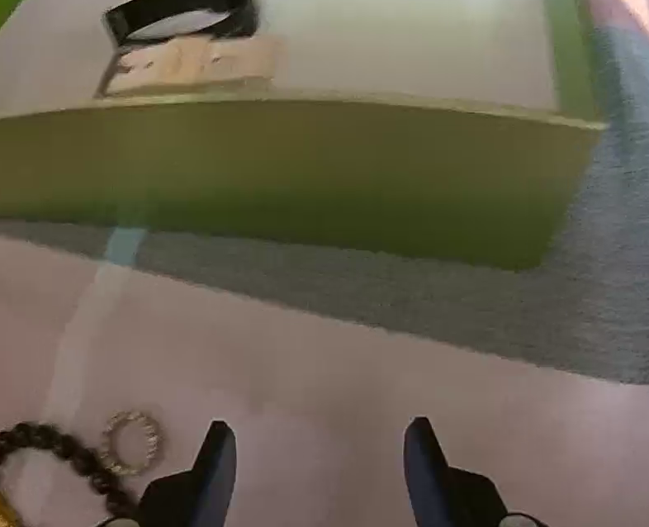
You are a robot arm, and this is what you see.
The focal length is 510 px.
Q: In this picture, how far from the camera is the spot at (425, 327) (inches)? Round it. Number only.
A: 6
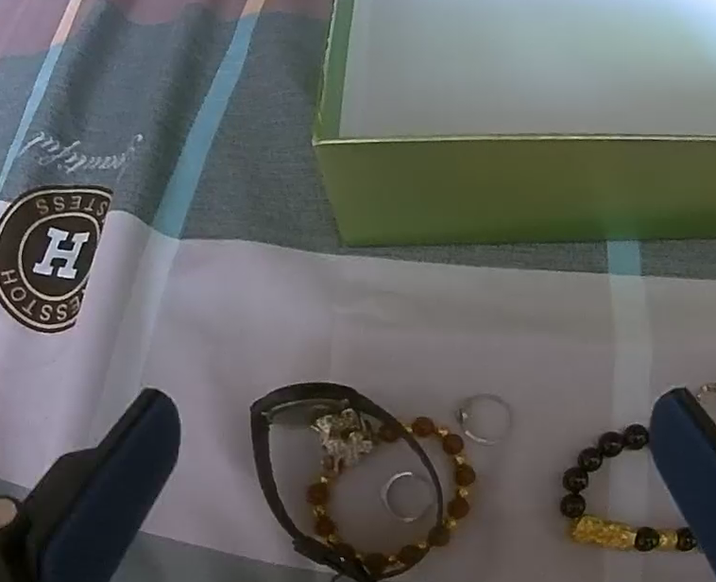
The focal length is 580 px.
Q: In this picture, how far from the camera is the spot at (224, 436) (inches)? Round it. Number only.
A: 9
